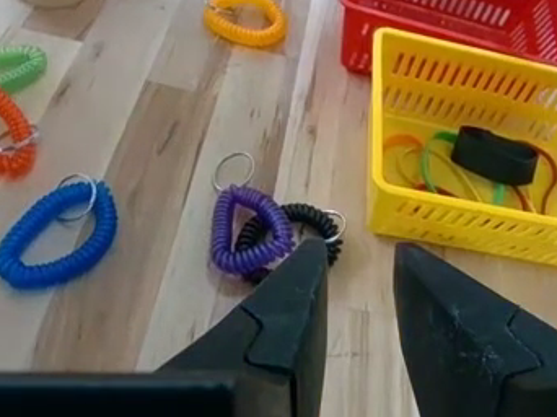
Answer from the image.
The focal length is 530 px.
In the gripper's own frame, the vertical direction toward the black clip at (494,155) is down.
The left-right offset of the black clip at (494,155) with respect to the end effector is 10 cm to the right.
